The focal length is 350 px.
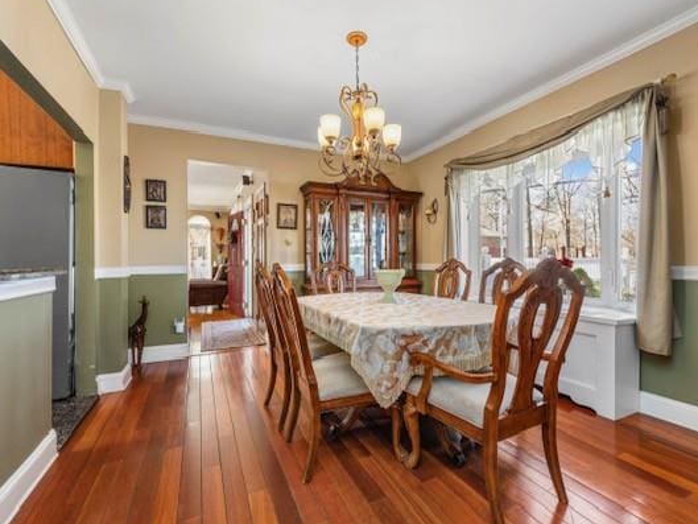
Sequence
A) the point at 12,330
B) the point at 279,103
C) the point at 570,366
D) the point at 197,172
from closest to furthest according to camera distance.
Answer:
the point at 12,330
the point at 570,366
the point at 279,103
the point at 197,172

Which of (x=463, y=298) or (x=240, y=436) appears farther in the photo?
(x=463, y=298)

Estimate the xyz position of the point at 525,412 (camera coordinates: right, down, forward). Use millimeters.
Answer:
(709, 602, 1384)

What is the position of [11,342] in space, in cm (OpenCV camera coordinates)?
(-140, 34, 151)

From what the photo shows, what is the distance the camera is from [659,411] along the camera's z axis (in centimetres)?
222

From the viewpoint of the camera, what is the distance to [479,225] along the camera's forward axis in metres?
3.89

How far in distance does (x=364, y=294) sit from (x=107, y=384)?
2.17m

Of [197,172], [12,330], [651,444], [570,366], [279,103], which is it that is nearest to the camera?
[12,330]

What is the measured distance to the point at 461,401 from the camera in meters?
1.41

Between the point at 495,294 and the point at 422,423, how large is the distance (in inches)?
41.3

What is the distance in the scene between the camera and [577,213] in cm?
288

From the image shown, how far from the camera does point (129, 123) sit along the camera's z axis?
12.1 feet

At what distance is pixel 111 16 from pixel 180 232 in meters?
2.02

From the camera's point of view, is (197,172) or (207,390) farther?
(197,172)

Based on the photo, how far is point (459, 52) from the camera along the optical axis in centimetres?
252

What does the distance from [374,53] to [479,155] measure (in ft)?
5.24

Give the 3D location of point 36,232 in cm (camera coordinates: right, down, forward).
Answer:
(-214, -20, 251)

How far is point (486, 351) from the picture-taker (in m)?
1.70

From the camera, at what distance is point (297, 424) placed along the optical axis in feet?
7.31

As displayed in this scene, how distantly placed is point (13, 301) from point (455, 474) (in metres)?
2.09

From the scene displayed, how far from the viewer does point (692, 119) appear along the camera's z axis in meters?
2.11

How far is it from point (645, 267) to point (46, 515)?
10.9 ft

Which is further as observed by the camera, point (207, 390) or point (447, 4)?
point (207, 390)
